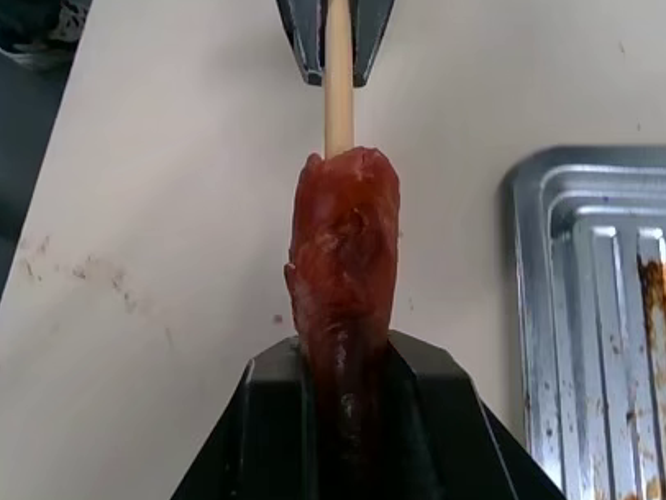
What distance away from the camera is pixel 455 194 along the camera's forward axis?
7.00 inches

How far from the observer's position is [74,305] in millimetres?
171

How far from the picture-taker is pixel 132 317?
170 millimetres

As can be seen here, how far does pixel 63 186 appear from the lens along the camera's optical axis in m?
0.186

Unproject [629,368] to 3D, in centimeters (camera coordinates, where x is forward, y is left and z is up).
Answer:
(15.9, -7.3, -2.9)

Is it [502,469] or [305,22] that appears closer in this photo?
[502,469]

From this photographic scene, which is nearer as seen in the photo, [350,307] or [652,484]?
[350,307]

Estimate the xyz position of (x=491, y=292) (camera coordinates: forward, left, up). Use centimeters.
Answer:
(16.8, -4.1, -1.1)

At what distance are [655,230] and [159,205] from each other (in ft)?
0.437

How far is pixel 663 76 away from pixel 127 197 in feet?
0.517

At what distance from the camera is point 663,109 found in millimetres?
187

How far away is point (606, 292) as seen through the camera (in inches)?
6.48

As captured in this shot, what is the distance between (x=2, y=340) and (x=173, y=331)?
0.046 m

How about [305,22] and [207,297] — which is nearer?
[305,22]

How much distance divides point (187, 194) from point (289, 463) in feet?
0.432

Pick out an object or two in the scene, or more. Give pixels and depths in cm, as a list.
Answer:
- dark reddish-brown sausage (345, 261): 8.3 cm

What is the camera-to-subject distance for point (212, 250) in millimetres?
177

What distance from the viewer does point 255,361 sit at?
0.272 ft
